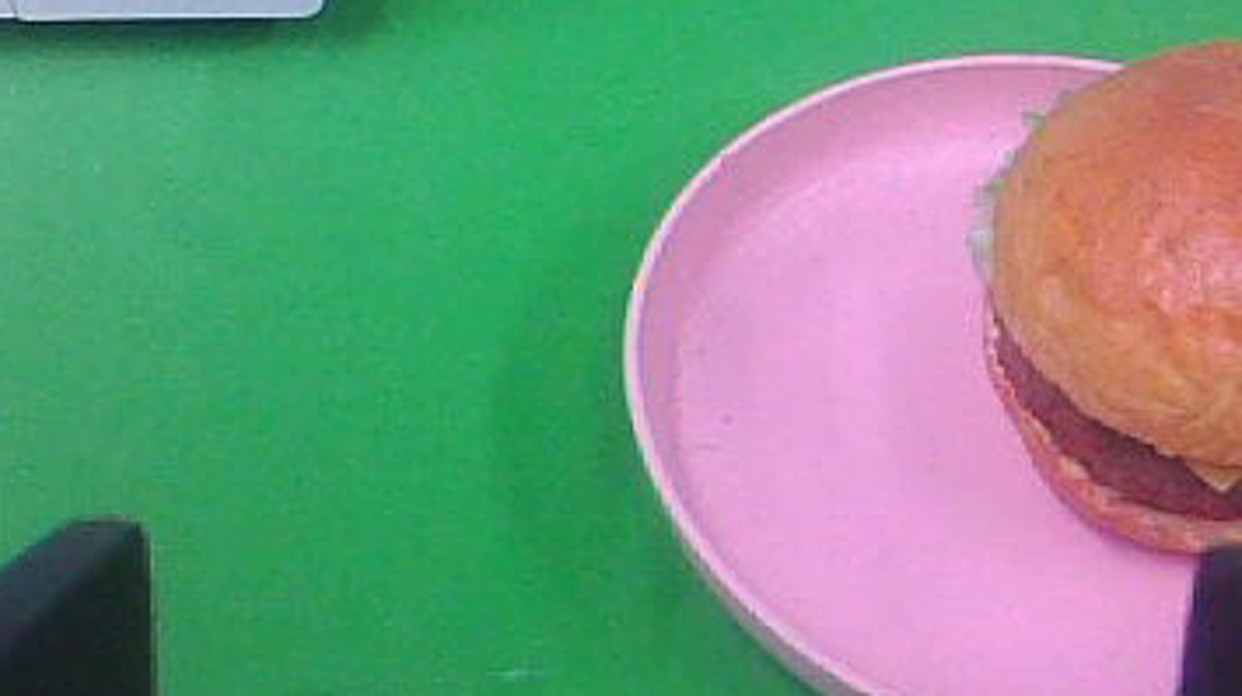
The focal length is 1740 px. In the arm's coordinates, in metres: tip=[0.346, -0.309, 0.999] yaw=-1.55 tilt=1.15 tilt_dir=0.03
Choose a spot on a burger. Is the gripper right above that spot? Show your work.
Burger: pixel (1240, 281)
Spot straight below the gripper: below the image
Offset right in the image ≈ 0.108 m
Offset up in the image ≈ 0.161 m
Image right, in the arm's axes = (cos(yaw), sin(yaw)) = (cos(-1.55), sin(-1.55)) = (0.021, -1.000)
Image up, in the arm's axes = (-sin(yaw), cos(yaw)) = (1.000, 0.021)
Move = offset right × image right + offset up × image up = 0.108 × (0.021, -1.000) + 0.161 × (1.000, 0.021) = (0.163, -0.105) m
Goal = tip + move = (0.346, -0.309) + (0.163, -0.105) = (0.509, -0.414) m
Length of the move = √(0.163² + (-0.105)²) = 0.194 m
Lined up (within 0.02 m)? 0.194 ≥ 0.02, so no
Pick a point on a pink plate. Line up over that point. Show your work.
Pink plate: pixel (823, 438)
Spot straight below the gripper: below the image
Offset right in the image ≈ 0.037 m
Offset up in the image ≈ 0.193 m
Image right, in the arm's axes = (cos(yaw), sin(yaw)) = (cos(-1.55), sin(-1.55)) = (0.021, -1.000)
Image up, in the arm's axes = (-sin(yaw), cos(yaw)) = (1.000, 0.021)
Move = offset right × image right + offset up × image up = 0.037 × (0.021, -1.000) + 0.193 × (1.000, 0.021) = (0.194, -0.033) m
Goal = tip + move = (0.346, -0.309) + (0.194, -0.033) = (0.540, -0.342) m
Length of the move = √(0.194² + (-0.033)²) = 0.197 m
Lined up to begin with (within 0.02 m)? 0.197 ≥ 0.02, so no
